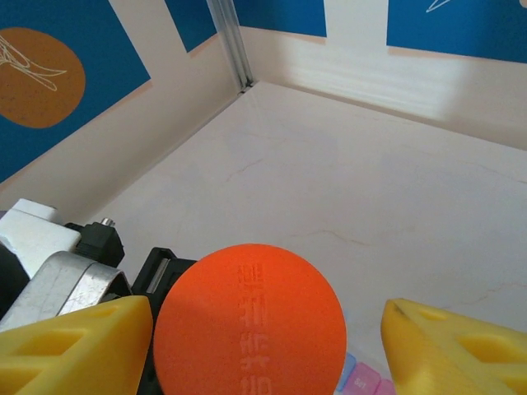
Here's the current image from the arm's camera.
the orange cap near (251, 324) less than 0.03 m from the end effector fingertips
yes
